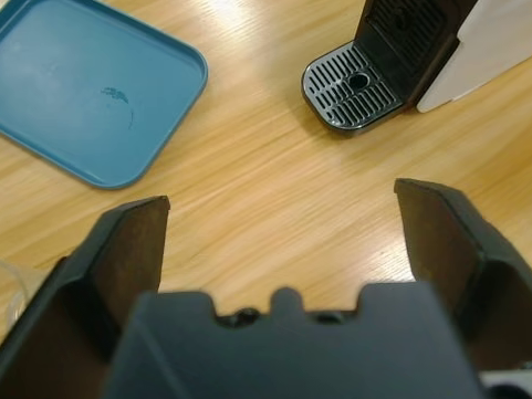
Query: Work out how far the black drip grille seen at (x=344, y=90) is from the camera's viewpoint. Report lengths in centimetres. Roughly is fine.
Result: Around 31 cm.
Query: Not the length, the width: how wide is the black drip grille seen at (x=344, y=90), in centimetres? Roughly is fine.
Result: 7 cm
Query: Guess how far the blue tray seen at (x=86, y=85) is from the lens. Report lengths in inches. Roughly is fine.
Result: I'd say 13 in.
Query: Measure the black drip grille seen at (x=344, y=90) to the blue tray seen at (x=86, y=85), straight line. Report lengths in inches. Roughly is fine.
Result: It's about 10 in.
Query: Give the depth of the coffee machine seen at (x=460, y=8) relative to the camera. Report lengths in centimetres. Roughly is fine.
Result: Its depth is about 21 cm.
